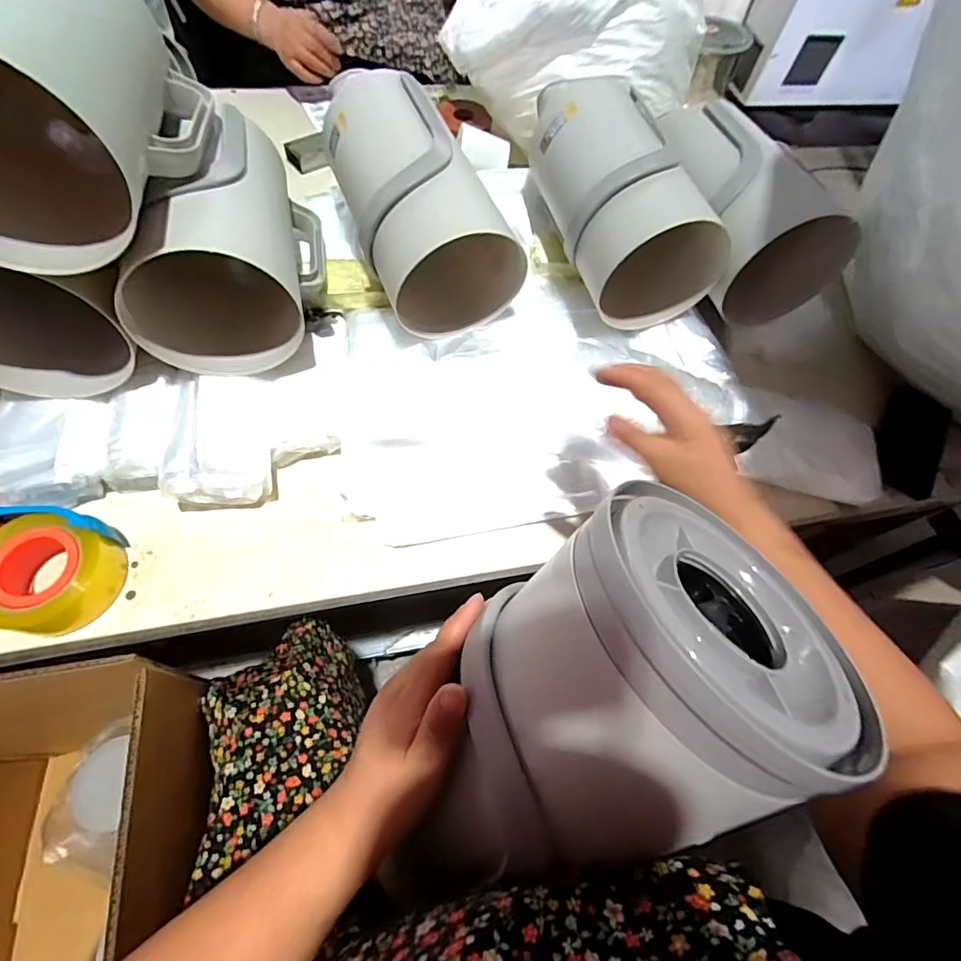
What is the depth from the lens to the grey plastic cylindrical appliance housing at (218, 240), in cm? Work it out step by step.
Edges: (222, 103), (222, 377)
Physical span across the view ≈ 29.9 cm
Span in pixels = 377 - 103 = 274 px
Focal length ≈ 490 px
Depth = focal length * physical span / span in pixels = 490 * 29.9 / 274 = 53.5 cm
